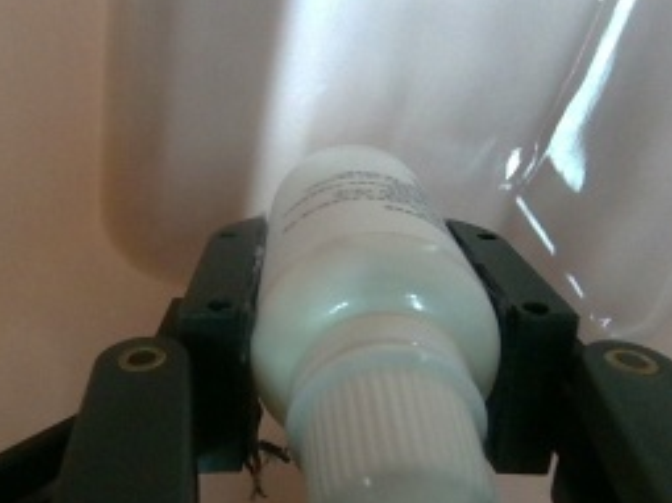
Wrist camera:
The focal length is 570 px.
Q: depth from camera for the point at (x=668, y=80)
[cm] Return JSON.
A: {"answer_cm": 12.1}
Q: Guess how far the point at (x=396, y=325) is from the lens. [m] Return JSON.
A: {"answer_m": 0.070}
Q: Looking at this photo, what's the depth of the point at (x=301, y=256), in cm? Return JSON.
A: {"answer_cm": 7.6}
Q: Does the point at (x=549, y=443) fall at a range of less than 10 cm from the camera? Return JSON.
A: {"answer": true}
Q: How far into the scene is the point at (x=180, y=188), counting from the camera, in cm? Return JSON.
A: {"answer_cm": 13.0}
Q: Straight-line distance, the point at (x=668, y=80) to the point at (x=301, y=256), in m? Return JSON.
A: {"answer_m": 0.092}
